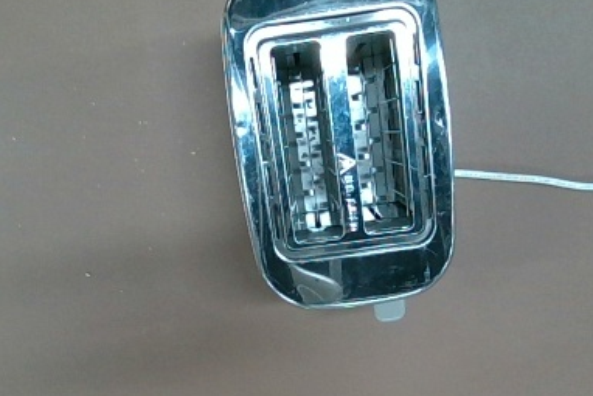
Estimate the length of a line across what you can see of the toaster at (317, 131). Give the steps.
Real size ≈ 15.3 cm
Endpoints: (234, 140), (448, 117)
Size in pixels = √((448 - 234)² + (140 - 117)²) = 215 px
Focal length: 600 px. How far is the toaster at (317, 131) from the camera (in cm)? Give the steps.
Depth = focal length · real size / size in pixels = 600 · 15.3 / 215 = 42.7 cm
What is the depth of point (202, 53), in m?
0.582
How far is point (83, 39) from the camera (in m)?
0.579
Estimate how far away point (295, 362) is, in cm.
65.6
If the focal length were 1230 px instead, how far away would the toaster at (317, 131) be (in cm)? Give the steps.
Depth = focal length · real size / size in pixels = 1230 · 15.3 / 215 = 87.5 cm
